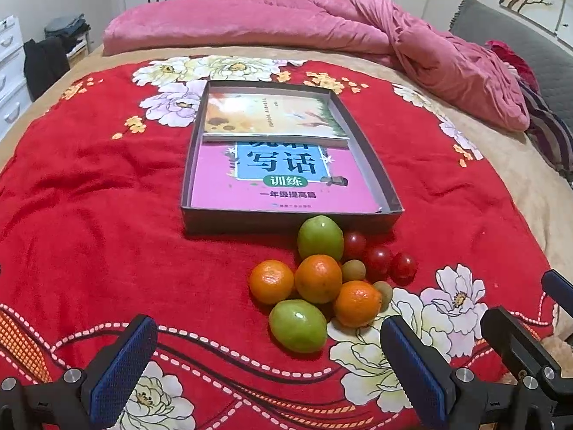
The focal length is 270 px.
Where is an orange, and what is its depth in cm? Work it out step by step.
Position in the image: (357, 303)
Edge pixels: (345, 328), (368, 283)
Size in pixels = √((368 − 345)² + (328 − 283)²) = 51 px
Physical size ≈ 4.3 cm
Depth = focal length × physical size / size in pixels = 270 × 4.3 / 51 = 22.8 cm
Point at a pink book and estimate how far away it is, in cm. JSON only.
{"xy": [285, 185], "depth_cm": 30.4}
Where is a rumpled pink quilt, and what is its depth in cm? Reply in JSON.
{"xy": [407, 46], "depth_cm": 55.1}
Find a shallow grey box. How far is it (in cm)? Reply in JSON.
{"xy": [290, 222], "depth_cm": 25.3}
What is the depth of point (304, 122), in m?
0.378
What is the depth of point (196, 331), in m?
0.203
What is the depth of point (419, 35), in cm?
50.0
